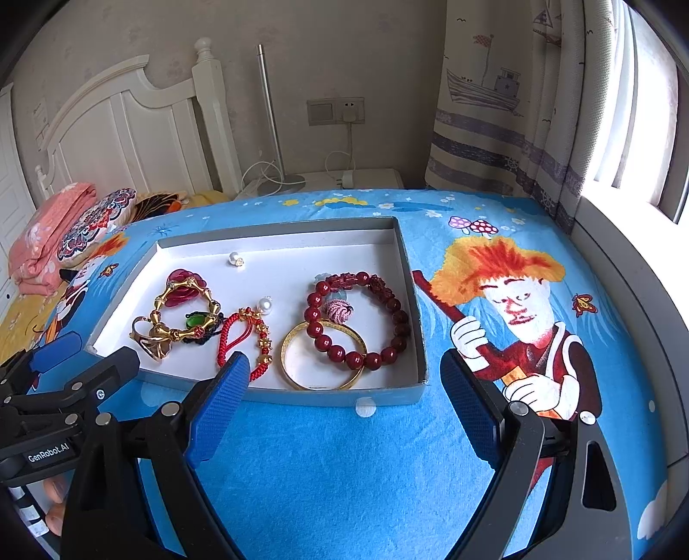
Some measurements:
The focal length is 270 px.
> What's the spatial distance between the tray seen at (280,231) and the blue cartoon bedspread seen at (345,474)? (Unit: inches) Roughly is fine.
9in
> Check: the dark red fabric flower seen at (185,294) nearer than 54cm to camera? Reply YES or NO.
YES
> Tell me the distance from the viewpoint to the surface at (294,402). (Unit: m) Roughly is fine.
0.15m
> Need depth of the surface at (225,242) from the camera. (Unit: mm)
274mm
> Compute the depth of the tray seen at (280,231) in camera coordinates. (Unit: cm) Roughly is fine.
26cm
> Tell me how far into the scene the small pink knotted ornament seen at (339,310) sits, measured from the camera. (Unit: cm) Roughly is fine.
19cm
